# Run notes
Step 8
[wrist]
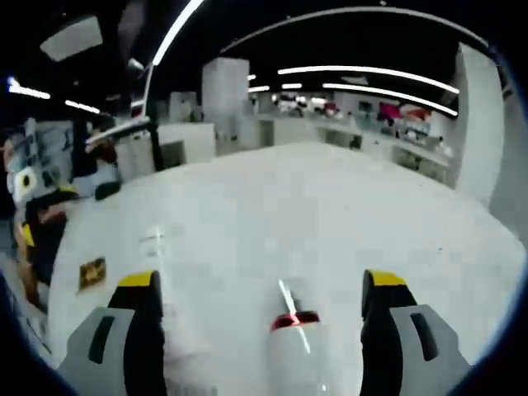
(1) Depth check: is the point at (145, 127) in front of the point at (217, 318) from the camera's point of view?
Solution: no
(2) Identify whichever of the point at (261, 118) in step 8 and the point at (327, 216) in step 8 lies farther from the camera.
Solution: the point at (261, 118) in step 8
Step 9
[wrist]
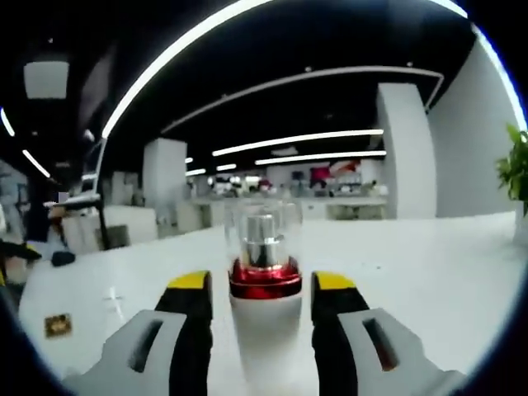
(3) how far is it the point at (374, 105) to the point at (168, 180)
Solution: 5282 mm
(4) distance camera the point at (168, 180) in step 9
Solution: 4287 mm
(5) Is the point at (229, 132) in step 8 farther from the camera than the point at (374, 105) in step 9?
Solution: yes
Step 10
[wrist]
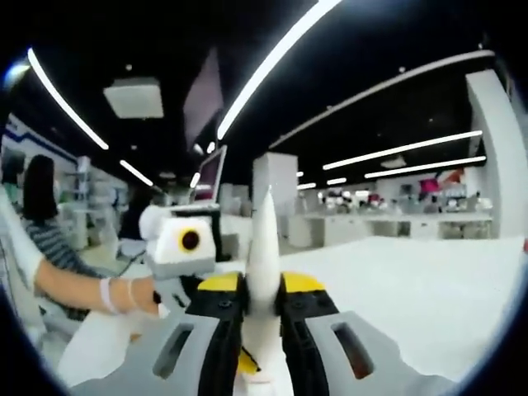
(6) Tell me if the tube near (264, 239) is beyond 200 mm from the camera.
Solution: no
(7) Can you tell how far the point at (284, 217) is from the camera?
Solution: 4836 mm
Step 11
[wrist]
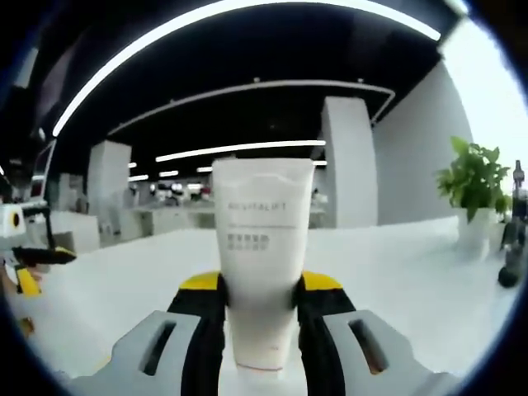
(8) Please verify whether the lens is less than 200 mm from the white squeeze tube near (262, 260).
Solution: yes
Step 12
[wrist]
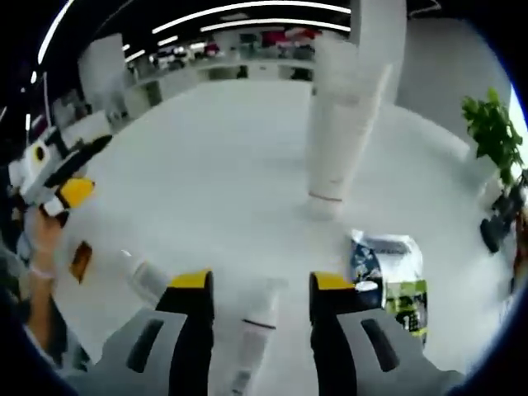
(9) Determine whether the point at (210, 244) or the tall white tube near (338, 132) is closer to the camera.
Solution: the tall white tube near (338, 132)
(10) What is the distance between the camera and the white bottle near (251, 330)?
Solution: 103 mm
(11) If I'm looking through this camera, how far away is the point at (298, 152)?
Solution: 300 mm
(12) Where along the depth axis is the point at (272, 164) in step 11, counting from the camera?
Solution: 90 mm
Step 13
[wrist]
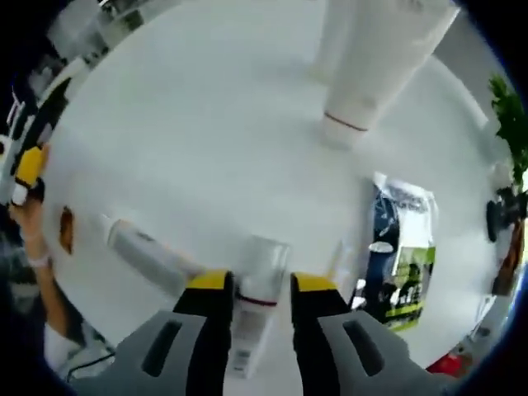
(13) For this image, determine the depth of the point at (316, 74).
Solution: 173 mm
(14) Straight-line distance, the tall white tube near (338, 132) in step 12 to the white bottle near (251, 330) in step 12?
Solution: 169 mm
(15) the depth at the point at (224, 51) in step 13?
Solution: 187 mm
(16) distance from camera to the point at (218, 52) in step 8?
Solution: 3323 mm
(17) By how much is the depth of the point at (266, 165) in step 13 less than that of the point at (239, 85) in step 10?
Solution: 2247 mm
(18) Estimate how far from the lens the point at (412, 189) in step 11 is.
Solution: 2097 mm
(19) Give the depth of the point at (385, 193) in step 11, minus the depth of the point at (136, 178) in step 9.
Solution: -1340 mm
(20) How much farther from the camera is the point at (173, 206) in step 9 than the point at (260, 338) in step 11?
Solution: 4220 mm
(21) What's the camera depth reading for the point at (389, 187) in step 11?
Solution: 2885 mm
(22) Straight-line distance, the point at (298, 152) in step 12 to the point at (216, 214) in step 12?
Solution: 179 mm
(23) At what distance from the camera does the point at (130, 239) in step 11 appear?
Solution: 2973 mm
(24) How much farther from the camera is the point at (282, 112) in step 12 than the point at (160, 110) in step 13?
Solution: 282 mm
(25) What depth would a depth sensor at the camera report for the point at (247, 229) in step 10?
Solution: 2049 mm
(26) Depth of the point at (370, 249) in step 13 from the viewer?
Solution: 121 mm
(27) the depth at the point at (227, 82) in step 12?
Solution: 787 mm
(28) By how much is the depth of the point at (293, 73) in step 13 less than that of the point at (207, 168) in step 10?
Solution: 651 mm
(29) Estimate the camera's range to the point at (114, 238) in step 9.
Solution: 1321 mm
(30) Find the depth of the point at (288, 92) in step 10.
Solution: 2677 mm
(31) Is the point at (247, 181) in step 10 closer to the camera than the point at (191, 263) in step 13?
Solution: no
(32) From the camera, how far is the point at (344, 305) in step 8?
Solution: 148 mm
